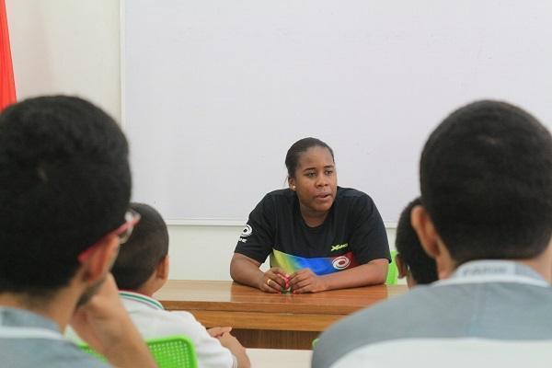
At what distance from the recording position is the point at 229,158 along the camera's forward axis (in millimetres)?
4602

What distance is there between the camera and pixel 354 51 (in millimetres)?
4496

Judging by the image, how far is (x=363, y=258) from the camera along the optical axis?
10.8 feet

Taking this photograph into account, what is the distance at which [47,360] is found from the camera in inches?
32.6

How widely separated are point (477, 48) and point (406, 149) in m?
0.78

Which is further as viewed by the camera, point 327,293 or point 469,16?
point 469,16

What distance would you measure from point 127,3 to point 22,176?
3995mm

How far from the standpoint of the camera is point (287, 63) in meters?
4.54

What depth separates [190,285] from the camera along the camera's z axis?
130 inches

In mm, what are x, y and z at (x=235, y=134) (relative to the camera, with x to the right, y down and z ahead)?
(-272, -327, 4590)

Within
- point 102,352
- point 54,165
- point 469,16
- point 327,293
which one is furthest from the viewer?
point 469,16

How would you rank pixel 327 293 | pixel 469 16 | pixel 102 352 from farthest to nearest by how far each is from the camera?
pixel 469 16 → pixel 327 293 → pixel 102 352

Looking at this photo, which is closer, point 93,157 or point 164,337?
point 93,157

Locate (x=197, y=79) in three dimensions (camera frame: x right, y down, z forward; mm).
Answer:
(-524, -696, 4609)

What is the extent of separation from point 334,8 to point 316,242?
181 cm

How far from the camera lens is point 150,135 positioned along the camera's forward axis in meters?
4.66

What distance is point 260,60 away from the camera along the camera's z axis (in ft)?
15.0

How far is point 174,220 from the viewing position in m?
4.67

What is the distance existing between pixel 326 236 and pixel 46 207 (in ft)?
8.42

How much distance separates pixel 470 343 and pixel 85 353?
48 cm

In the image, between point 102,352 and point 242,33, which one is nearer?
point 102,352

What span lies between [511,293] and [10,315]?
64cm

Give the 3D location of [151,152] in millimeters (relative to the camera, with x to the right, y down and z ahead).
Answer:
(-841, -214, 4664)
